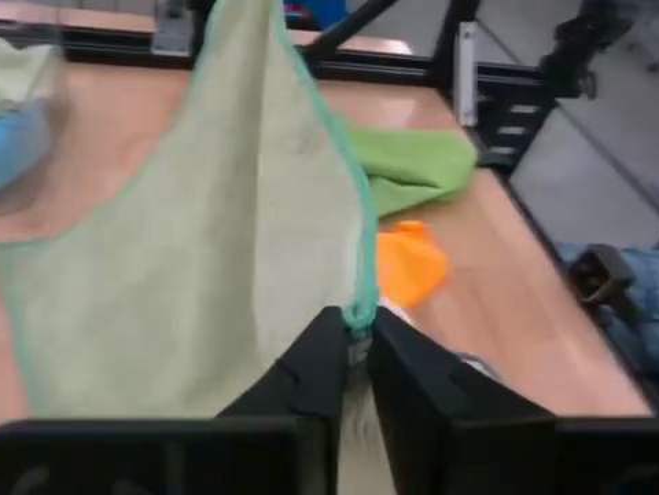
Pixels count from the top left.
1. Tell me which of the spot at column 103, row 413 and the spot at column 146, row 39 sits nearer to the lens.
The spot at column 103, row 413
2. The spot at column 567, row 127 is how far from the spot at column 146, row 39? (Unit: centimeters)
Roughly 250.3 centimetres
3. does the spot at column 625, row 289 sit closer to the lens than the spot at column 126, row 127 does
Yes
